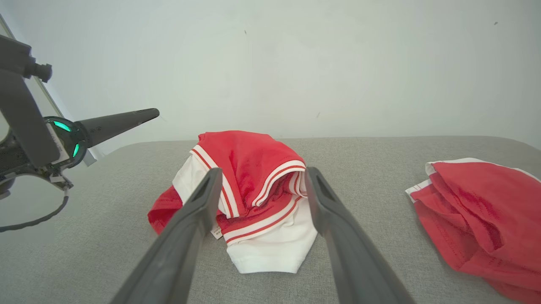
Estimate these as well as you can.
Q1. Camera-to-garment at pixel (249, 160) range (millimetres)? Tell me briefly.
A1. Close to 267 mm.

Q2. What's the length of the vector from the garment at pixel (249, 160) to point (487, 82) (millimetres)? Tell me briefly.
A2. Roughly 581 mm in a straight line.

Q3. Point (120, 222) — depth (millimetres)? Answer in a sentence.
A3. I'd estimate 318 mm.

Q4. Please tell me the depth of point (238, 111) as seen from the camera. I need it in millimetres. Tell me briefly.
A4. Close to 653 mm.

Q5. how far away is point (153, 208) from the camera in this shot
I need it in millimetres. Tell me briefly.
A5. Estimated at 279 mm.

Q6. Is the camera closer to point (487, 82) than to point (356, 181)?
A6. nope

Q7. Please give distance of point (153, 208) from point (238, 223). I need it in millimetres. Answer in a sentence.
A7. They're about 121 mm apart.

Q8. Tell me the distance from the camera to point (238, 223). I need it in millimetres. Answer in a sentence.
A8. It's about 258 mm away.

